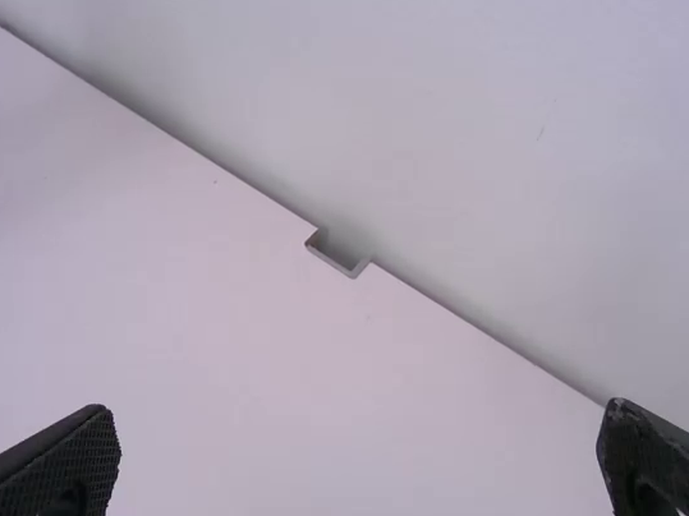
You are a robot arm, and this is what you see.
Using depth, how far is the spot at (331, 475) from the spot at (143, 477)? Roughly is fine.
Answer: roughly 0.13 m
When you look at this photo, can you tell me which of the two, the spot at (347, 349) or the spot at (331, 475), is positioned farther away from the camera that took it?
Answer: the spot at (347, 349)
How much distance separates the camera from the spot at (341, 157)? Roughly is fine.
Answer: roughly 0.48 m
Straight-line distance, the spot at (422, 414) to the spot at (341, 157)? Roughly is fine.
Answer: roughly 0.25 m
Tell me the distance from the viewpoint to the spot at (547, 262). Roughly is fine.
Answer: roughly 0.42 m
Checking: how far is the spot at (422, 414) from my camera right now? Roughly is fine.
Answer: roughly 0.42 m
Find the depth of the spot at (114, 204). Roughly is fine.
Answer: roughly 0.50 m
